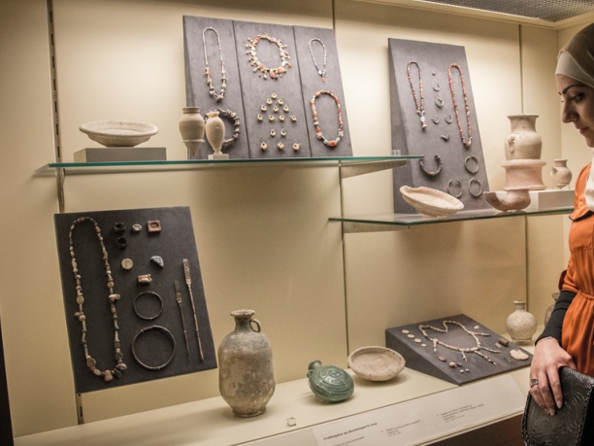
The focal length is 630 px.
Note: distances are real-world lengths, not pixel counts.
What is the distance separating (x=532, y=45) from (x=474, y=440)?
6.85ft

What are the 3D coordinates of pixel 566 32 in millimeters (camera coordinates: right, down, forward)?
(1433, -1016, 3238)

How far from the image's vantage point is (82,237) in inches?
85.1

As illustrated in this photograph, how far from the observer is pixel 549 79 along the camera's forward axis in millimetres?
3281

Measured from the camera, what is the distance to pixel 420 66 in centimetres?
287

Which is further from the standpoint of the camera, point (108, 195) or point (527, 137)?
point (527, 137)

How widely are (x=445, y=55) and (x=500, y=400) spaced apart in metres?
1.60

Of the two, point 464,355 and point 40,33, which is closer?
point 40,33

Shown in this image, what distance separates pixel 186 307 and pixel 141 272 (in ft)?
0.64

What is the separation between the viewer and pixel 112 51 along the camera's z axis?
234cm

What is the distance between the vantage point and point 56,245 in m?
2.21

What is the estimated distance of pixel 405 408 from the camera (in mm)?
2243

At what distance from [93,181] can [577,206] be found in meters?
1.67

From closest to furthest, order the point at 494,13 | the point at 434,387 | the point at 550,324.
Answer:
the point at 550,324, the point at 434,387, the point at 494,13

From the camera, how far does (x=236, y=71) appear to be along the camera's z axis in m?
2.45

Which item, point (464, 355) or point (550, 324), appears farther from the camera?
point (464, 355)

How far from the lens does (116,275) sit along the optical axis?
218cm

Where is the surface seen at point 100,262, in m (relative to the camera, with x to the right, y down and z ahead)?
(-0.65, 0.13, 2.16)

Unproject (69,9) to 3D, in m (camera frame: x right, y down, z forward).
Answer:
(-0.78, -0.74, 2.28)

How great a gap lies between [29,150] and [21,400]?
855 millimetres

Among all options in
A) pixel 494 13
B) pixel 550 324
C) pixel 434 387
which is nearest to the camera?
pixel 550 324

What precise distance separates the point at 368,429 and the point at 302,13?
1683 mm

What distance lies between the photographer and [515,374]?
2535 mm
